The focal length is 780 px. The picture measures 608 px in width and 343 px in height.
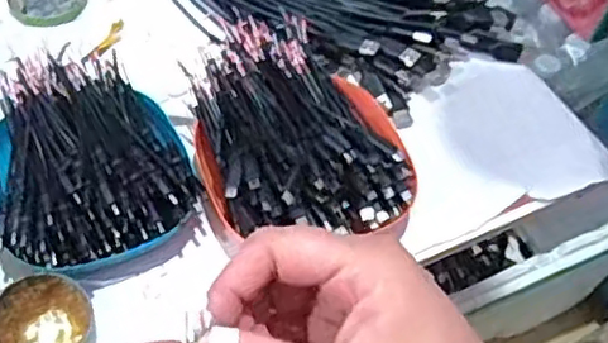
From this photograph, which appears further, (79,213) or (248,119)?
(248,119)

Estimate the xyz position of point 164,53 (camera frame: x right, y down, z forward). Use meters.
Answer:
(-0.112, -0.094, 0.616)

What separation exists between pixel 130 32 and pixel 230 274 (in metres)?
0.384

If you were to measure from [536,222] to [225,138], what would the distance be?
689 millimetres

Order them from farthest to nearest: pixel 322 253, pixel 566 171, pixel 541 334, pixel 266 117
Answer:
pixel 541 334 > pixel 566 171 > pixel 266 117 > pixel 322 253

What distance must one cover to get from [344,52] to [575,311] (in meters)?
0.576

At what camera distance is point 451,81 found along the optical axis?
2.062 feet

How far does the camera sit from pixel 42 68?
527 mm

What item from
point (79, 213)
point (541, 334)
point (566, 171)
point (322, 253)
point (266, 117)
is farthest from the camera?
point (541, 334)

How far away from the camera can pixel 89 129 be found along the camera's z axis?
19.52 inches

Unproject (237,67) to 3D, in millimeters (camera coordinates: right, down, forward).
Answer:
(-46, -70, 530)

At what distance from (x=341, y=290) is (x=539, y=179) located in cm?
32.8

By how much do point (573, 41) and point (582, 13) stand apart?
1.39 inches

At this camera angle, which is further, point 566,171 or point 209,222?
point 566,171

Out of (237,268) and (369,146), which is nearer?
(237,268)

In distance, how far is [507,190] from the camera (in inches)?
22.55

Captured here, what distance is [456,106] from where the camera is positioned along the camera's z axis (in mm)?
618

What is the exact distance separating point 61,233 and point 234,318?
0.671ft

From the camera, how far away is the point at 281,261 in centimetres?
29.0

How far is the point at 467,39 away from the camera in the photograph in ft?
2.054

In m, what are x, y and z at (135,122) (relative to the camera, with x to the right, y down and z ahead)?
(-0.115, -0.034, 0.519)

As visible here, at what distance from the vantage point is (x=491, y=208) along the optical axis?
56.0 cm

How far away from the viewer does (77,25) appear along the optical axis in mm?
616
